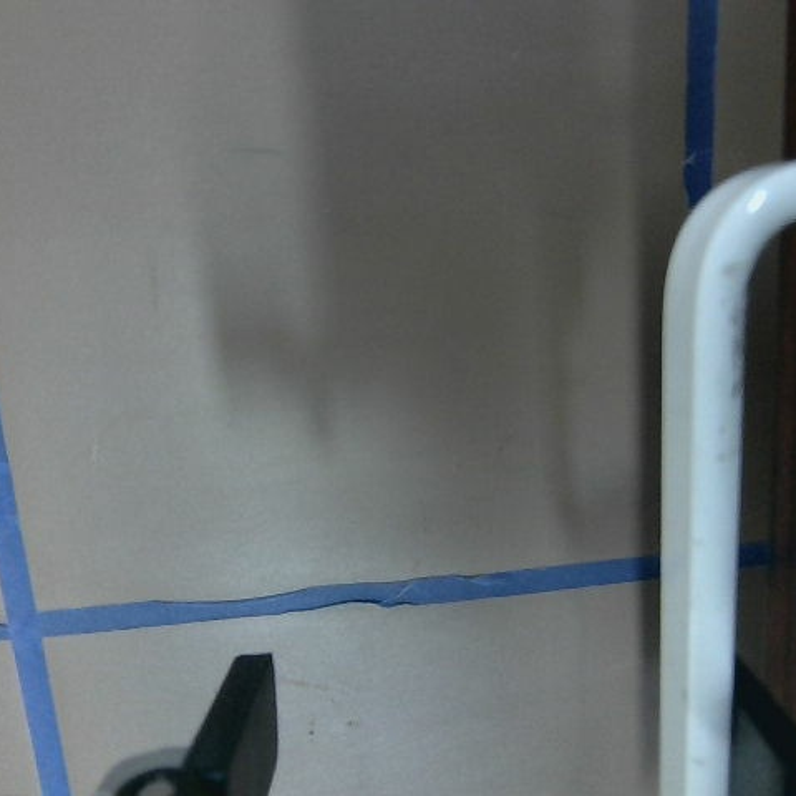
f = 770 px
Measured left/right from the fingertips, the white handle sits 47 mm right.
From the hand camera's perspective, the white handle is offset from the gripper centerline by 93 mm up.
